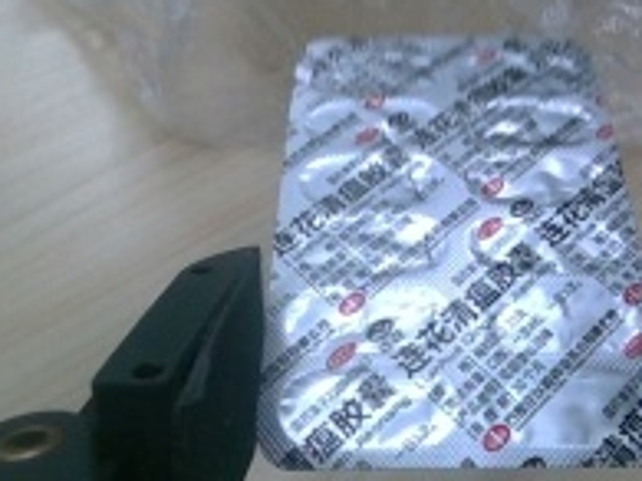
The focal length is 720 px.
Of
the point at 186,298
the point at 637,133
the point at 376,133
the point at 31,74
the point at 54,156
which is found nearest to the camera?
the point at 186,298

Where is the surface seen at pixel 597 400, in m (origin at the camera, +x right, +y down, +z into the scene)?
(0.036, 0.021, 0.089)

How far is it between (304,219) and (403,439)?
40mm

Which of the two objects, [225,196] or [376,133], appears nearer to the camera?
[376,133]

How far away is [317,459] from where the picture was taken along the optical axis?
0.294 ft

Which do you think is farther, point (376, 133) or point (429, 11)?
point (429, 11)

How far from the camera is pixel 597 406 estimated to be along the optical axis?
0.291 feet

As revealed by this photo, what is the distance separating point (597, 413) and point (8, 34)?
319 millimetres

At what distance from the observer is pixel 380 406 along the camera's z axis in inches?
3.62

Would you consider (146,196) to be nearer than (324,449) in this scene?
No

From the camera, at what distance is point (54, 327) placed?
224 millimetres

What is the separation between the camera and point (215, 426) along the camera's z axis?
7.9 centimetres

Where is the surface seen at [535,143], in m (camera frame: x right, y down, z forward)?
(0.037, -0.017, 0.120)

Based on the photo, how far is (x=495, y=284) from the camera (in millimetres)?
100

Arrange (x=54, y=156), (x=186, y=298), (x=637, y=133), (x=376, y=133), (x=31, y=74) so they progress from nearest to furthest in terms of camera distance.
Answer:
(x=186, y=298), (x=376, y=133), (x=637, y=133), (x=54, y=156), (x=31, y=74)

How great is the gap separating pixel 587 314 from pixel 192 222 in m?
0.177

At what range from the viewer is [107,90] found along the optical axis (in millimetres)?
303

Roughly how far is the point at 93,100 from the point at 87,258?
0.085 meters

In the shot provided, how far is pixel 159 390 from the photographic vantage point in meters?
0.069

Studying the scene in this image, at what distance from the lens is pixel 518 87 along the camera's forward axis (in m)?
0.131

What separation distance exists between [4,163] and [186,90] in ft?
0.239

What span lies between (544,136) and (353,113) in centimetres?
3.4

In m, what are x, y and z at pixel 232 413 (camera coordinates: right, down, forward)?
(-0.010, 0.020, 0.084)
